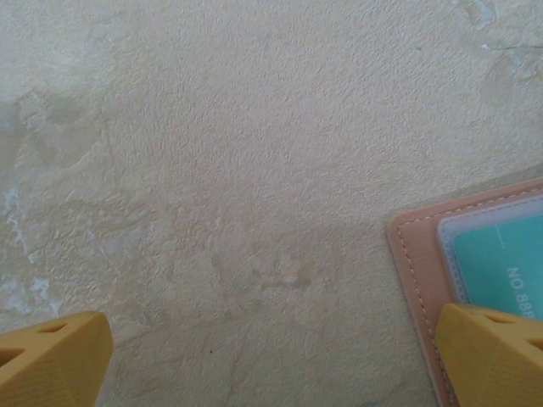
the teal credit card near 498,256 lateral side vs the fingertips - right
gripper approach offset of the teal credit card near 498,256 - 0.3in
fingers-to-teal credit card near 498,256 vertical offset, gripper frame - 0.7in up
